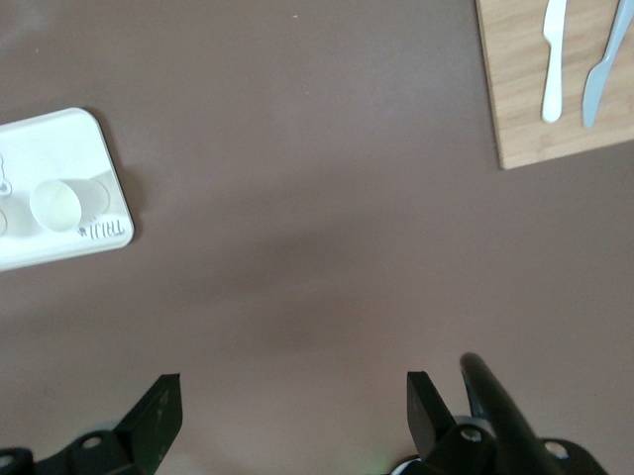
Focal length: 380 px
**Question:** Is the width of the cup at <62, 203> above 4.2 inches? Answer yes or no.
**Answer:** no

